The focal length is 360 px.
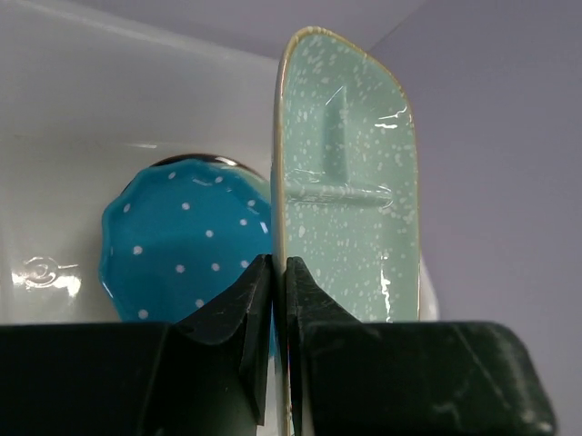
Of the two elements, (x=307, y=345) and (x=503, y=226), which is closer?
(x=307, y=345)

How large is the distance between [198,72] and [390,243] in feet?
0.706

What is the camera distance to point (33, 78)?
0.247 metres

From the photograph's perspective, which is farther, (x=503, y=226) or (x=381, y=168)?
(x=503, y=226)

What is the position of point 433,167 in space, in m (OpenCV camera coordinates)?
(0.206, -0.082, 0.522)

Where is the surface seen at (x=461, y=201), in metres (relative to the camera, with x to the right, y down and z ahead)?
(0.239, -0.031, 0.503)

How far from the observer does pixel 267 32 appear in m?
0.419

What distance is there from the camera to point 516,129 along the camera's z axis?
43.7 centimetres

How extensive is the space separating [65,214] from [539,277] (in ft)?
1.760

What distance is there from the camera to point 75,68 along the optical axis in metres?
0.254

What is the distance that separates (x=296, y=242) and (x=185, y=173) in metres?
0.188

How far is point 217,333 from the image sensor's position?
7.1 centimetres

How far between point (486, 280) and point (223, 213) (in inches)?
15.31

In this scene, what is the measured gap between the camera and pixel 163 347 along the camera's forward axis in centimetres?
3.6

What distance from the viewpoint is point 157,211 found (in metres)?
0.293

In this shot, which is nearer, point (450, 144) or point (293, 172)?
point (293, 172)

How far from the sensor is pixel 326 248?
182 millimetres
